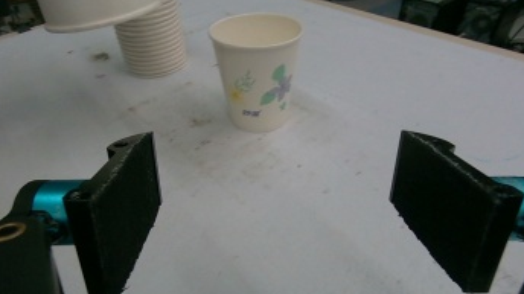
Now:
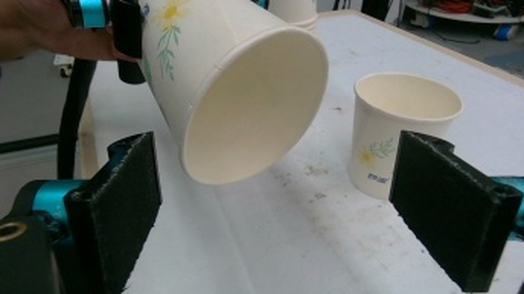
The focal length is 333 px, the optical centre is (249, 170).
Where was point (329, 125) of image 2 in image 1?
[210, 80]
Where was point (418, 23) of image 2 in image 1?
out of view
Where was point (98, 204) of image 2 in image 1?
on the gripper
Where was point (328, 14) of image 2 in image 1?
out of view
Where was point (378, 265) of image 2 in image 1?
[261, 186]
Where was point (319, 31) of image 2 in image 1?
out of view
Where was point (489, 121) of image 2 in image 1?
[349, 51]
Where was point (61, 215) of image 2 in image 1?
on the gripper
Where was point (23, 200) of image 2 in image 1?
on the gripper
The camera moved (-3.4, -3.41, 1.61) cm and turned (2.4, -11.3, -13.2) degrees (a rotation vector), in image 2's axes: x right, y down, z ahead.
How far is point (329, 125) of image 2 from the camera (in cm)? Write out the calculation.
Match in image 1: (210, 80)
Lens distortion: small
Without the rotation = (210, 80) rotated by (-2.4, 11.3, 13.2) degrees = (295, 96)
Shift in x = 295 - 329 = -34 px
Pixels from centre = 295 - 249 = 46 px
Depth = (focal length * move right - pixels from centre * move ahead) / shift = (333 * (-3.4) - 46 * 1.61) / (-34) = (-1132.2 - 74.06) / (-34) = -1206.26 / (-34) = 35.5 cm
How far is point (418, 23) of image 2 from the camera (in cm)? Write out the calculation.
Match in image 1: out of view, so can't triangulate
Estimated depth ≈ 269.7 cm
